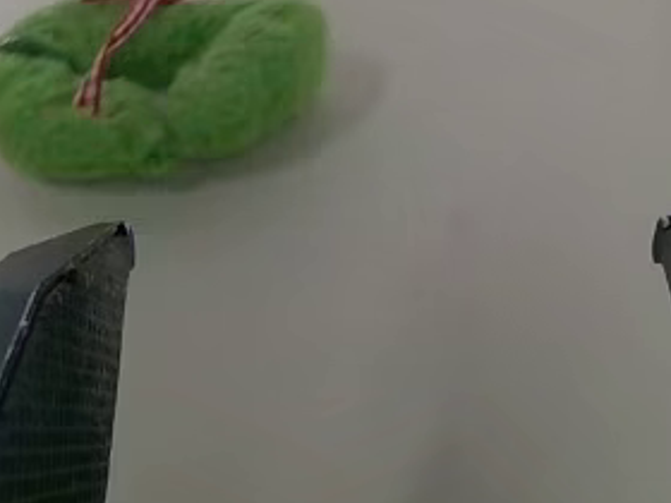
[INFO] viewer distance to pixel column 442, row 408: 13.6 centimetres.
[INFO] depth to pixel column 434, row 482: 12.8 centimetres.
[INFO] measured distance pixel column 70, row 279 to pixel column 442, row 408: 7.0 centimetres.
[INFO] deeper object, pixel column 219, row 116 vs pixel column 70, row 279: Pixel column 219, row 116.
